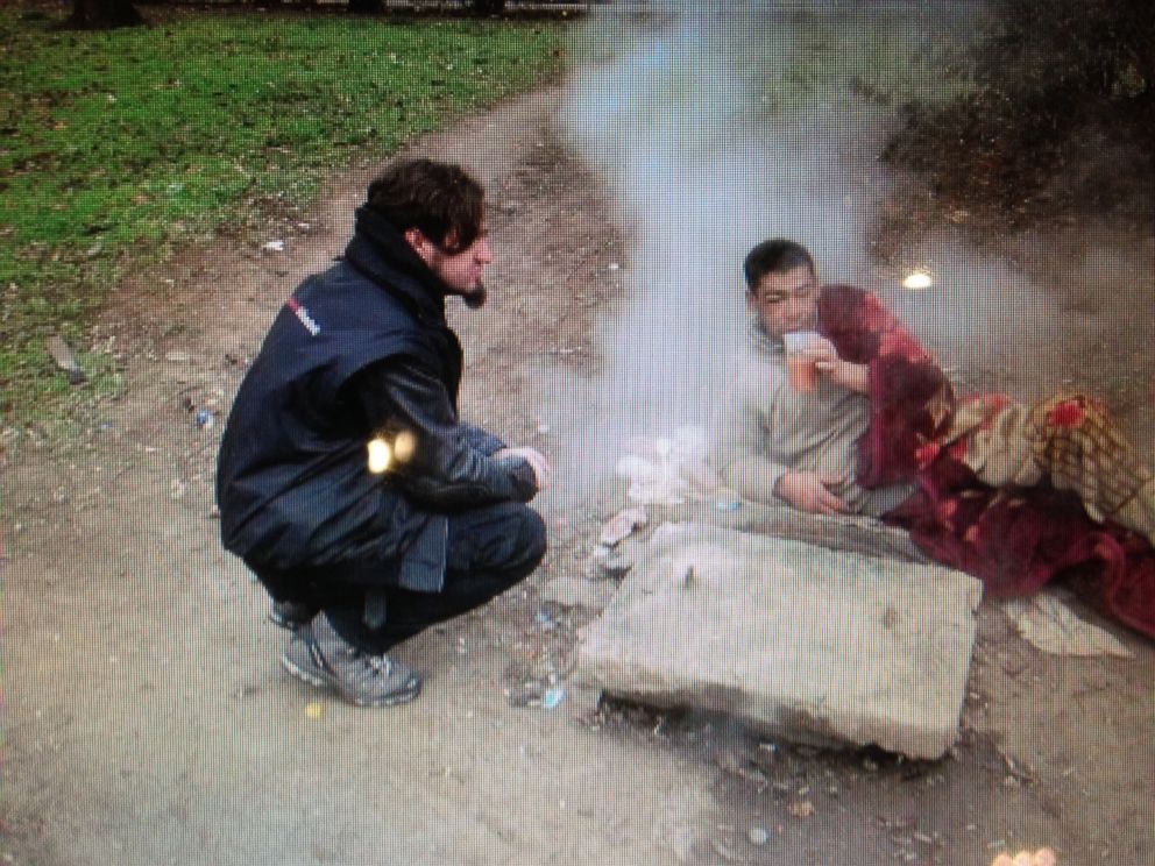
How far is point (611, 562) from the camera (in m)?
3.340
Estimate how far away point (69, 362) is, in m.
4.555
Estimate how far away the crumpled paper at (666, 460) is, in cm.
381.8
